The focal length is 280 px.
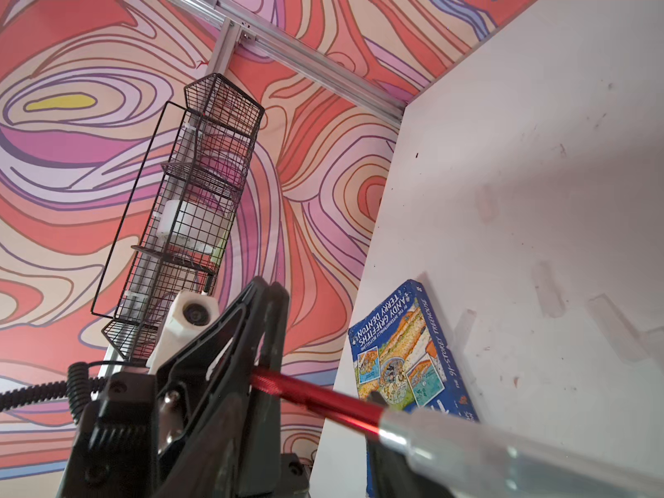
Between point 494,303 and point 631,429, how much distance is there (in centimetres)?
11.9

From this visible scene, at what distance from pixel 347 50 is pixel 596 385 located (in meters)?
0.59

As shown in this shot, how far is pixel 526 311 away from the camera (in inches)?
10.49

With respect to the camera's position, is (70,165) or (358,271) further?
(358,271)

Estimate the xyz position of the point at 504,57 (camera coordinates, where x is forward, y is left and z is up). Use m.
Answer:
(0.395, -0.228, 0.239)

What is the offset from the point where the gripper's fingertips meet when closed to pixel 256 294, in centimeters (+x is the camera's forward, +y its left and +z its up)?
(3.4, 2.7, 3.1)

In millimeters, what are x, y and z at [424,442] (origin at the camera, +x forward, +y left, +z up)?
(68, -21, -42)

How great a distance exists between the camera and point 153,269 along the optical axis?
17.13 inches

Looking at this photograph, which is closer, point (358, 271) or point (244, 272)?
point (244, 272)

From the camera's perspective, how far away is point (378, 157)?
0.65 meters

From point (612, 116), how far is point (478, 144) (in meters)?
0.14

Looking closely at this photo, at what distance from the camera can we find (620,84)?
0.855 ft

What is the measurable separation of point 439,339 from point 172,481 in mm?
312

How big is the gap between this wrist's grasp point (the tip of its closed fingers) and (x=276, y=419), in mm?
38

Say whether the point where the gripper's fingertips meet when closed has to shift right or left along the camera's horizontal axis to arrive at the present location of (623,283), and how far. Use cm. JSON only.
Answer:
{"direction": "right", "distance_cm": 21.1}

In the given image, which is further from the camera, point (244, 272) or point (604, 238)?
point (244, 272)

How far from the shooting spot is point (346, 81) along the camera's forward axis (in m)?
0.60

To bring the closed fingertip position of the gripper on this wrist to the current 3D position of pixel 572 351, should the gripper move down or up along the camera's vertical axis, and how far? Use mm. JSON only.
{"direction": "down", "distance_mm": 21}

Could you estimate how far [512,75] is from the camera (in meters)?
0.37

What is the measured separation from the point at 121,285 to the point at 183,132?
0.27 meters

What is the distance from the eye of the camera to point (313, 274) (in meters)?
0.58

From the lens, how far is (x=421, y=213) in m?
0.45

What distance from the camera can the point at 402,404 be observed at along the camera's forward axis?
32.0cm

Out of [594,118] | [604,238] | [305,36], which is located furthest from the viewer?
[305,36]

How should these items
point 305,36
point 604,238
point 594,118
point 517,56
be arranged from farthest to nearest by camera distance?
point 305,36 → point 517,56 → point 594,118 → point 604,238

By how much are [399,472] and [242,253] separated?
1.652 feet

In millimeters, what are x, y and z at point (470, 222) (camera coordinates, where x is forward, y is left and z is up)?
(355, -165, 30)
